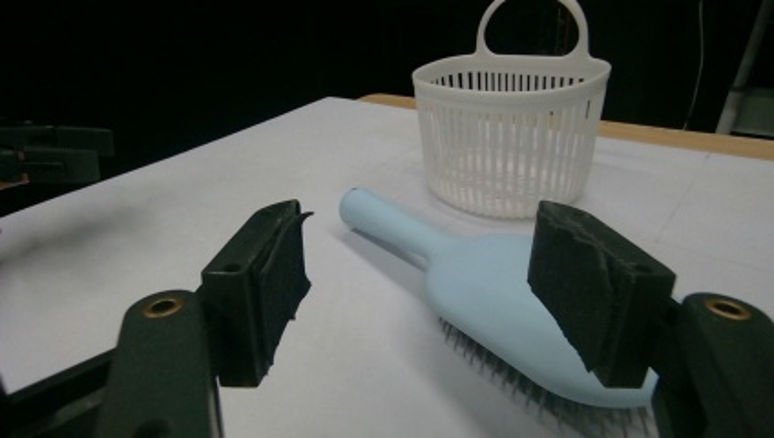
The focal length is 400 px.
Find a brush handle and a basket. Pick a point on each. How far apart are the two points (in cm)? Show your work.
Brush handle: at (369, 214), depth ≈ 26.7 cm
Basket: at (508, 106), depth ≈ 23.1 cm
Difference in the image plane ≈ 10.3 cm
Depth difference = 26.7 − 23.1 = 3.6 cm
Distance = √(difference in the image plane² + depth difference²) = √(10.3² + 3.6²) = 10.9 cm
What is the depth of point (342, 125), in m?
0.52
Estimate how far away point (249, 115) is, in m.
0.92
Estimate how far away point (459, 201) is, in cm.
29.7
